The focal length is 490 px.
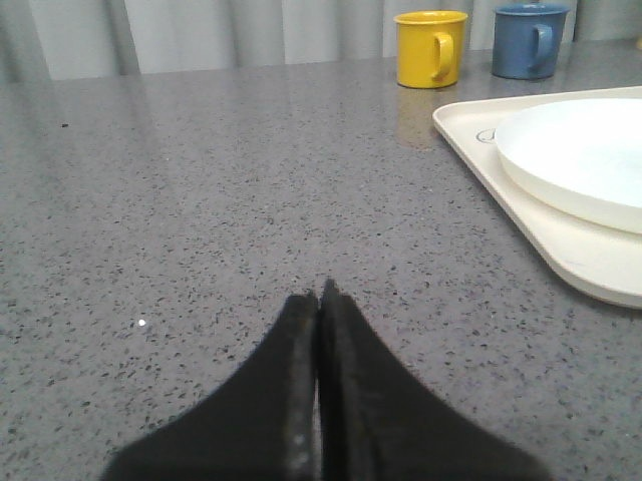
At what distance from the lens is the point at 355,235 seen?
279 millimetres

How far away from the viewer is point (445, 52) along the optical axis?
507 millimetres

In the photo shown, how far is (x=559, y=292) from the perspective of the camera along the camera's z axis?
0.225 meters

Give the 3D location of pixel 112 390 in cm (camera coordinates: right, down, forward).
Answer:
(-8.0, 6.6, 19.0)

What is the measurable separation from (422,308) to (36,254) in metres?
0.219

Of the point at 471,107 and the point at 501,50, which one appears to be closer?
the point at 471,107

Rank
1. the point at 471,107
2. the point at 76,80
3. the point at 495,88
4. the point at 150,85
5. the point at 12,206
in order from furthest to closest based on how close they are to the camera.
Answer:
1. the point at 76,80
2. the point at 150,85
3. the point at 495,88
4. the point at 471,107
5. the point at 12,206

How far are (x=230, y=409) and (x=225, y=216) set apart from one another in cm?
24.7

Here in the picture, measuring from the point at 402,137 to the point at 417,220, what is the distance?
14.5 cm

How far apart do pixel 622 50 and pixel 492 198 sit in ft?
1.647

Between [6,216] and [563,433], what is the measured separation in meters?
0.341

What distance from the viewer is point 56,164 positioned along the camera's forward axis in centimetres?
40.9

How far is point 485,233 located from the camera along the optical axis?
273mm

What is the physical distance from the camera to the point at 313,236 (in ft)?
0.921

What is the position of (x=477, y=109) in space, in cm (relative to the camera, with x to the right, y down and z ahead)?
(14.0, -9.7, 44.3)

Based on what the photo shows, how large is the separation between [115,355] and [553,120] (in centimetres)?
34.9

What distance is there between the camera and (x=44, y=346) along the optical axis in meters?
0.215

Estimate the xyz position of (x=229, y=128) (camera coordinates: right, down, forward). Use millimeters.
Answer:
(-88, -85, 466)

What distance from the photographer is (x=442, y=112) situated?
432 mm

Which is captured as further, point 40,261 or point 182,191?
point 182,191

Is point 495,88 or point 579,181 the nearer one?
point 579,181

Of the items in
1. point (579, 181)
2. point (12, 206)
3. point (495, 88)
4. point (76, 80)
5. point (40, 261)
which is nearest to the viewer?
point (40, 261)

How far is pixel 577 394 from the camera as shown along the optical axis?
0.175 meters
